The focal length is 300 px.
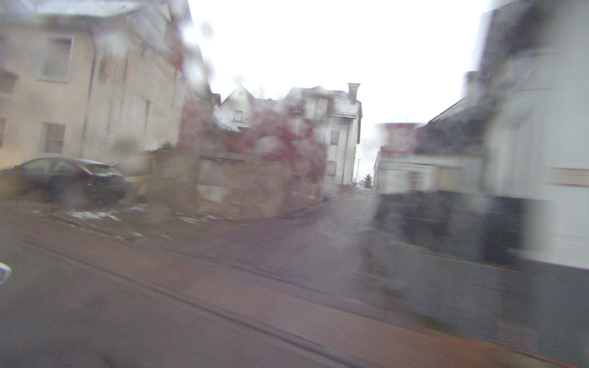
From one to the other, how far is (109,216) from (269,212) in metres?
4.88

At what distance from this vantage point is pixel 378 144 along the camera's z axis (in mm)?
5639

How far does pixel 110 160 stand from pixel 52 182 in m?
3.89

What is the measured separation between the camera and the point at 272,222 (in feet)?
34.0

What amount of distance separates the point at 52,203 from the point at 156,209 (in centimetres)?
304

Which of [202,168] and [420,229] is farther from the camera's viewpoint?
[202,168]

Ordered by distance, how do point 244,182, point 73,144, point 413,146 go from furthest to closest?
point 73,144, point 244,182, point 413,146

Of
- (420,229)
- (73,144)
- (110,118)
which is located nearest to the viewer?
(420,229)

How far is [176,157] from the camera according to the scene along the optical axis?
11303mm

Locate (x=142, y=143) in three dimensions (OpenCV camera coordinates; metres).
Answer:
(-7.51, -2.33, 14.86)

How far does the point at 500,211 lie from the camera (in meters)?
3.77

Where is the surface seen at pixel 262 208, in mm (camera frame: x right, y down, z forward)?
(-1173, 554, 10640)

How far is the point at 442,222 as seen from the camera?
13.1 ft

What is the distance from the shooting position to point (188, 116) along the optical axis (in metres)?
11.3

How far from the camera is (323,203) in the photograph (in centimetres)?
1789

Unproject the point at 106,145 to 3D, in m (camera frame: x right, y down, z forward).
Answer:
(-8.02, -1.92, 12.86)

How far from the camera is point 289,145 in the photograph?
11452 mm

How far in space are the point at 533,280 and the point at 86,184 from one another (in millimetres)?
10910

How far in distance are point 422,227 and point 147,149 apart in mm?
14446

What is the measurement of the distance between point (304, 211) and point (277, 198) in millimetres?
2981

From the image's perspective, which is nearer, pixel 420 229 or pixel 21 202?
pixel 420 229

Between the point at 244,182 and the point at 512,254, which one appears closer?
the point at 512,254

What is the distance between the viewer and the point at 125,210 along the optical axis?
10.2 meters
